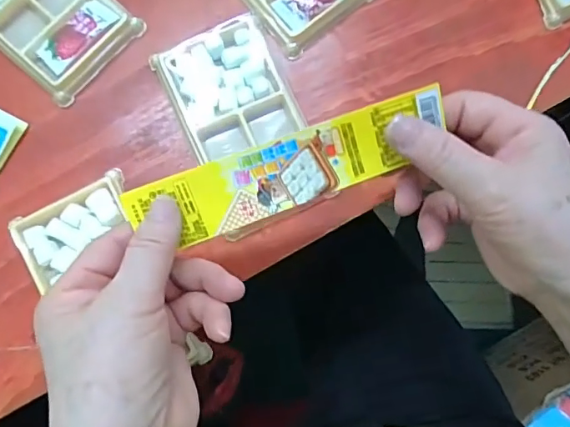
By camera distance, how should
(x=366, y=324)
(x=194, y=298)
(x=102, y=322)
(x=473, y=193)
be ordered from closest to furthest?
(x=102, y=322) < (x=473, y=193) < (x=194, y=298) < (x=366, y=324)

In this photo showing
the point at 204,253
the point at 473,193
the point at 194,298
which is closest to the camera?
the point at 473,193

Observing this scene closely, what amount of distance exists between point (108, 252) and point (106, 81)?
0.502 ft

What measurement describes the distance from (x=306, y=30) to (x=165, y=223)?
7.11 inches

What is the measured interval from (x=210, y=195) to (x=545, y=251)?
0.531 feet

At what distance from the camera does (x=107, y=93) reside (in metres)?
0.336

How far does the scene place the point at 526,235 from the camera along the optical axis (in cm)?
22.3

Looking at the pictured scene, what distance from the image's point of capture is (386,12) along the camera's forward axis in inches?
13.64

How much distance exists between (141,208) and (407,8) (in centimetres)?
23.9

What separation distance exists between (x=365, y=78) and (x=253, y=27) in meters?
0.085

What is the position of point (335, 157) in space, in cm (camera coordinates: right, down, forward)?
(2.7, -2.9, 25.4)

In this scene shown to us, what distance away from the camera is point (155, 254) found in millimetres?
217

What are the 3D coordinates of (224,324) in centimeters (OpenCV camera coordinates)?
(-2.9, 5.4, 23.8)

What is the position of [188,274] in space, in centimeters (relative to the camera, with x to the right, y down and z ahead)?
(-5.2, 3.3, 25.9)

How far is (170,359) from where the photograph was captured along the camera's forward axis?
0.219 m

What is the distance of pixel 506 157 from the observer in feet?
0.781

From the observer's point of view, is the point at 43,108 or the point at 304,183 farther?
the point at 43,108

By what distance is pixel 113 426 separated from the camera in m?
0.186

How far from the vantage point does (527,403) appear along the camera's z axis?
0.646 m

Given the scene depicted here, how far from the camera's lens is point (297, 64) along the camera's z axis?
33.7 centimetres

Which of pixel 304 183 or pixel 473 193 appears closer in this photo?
pixel 473 193

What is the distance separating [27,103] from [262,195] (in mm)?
194

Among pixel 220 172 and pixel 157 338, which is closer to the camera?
pixel 157 338
